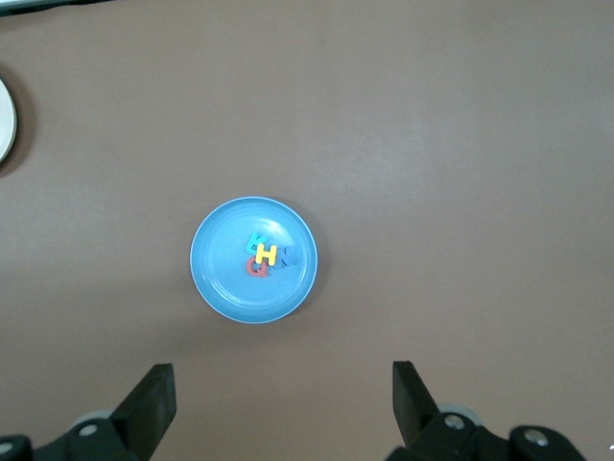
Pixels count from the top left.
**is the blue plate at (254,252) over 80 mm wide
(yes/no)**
Yes

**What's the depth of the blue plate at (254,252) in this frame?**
59.0 cm

